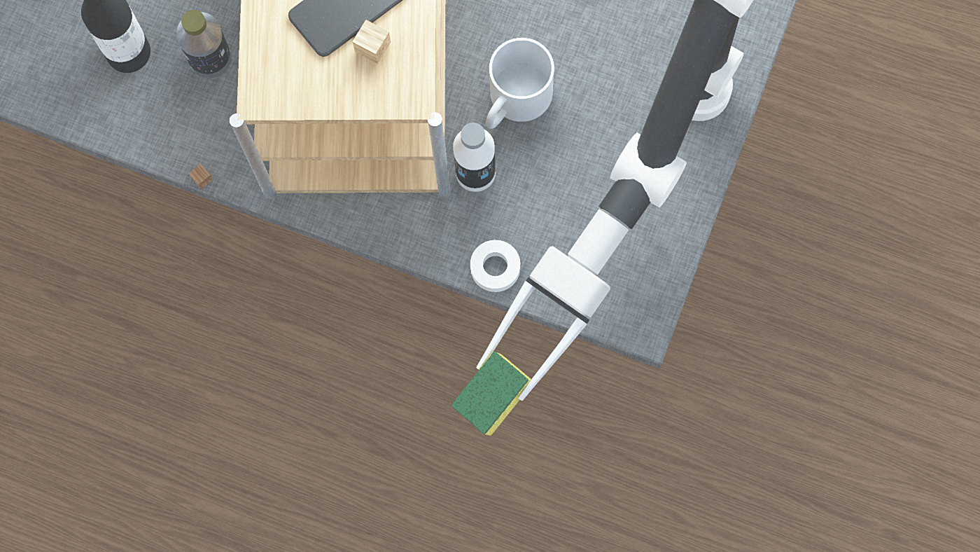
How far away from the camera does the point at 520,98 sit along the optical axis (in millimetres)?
2212

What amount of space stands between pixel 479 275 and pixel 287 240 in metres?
0.898

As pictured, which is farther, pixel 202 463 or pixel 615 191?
pixel 202 463

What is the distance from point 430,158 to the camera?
84.17 inches

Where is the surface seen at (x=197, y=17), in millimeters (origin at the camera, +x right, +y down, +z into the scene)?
(-370, -327, 2202)

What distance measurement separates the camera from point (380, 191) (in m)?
2.269

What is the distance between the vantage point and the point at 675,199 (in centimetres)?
226.6

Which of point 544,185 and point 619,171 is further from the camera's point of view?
point 544,185

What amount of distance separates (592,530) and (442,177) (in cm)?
94.5

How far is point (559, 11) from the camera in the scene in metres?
2.334

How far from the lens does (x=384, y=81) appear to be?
6.601 feet

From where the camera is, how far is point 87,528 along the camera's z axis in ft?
9.614

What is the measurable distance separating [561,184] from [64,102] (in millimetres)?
670

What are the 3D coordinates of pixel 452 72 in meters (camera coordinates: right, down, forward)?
(-0.050, -0.270, 2.314)

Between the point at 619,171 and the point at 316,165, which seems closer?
the point at 619,171

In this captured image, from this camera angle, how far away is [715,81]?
217.0cm

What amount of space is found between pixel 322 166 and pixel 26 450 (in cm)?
100.1
